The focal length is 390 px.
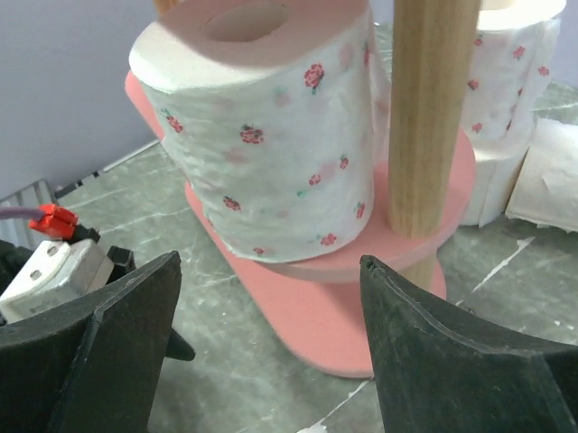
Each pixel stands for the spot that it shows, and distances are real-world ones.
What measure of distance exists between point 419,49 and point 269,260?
132 mm

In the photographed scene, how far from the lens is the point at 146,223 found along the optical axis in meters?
0.544

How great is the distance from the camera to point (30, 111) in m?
0.581

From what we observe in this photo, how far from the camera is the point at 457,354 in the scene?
6.6 cm

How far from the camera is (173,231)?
526mm

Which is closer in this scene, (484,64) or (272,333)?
(484,64)

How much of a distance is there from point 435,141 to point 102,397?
15.1 centimetres

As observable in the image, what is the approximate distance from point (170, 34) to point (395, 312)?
14.7 centimetres

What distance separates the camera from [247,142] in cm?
15.8

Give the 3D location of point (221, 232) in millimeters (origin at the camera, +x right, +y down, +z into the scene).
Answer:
(-38, 9, 221)

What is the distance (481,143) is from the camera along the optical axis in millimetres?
391

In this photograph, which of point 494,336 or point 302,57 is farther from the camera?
point 302,57

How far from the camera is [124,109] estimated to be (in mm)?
652

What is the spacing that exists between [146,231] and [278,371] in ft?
0.899

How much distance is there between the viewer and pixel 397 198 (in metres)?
0.202

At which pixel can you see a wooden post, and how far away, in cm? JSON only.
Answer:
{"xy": [425, 117], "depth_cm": 15.9}

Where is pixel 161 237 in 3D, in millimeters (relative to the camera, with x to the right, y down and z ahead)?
(-171, 28, 522)

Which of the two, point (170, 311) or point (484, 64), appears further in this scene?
point (484, 64)
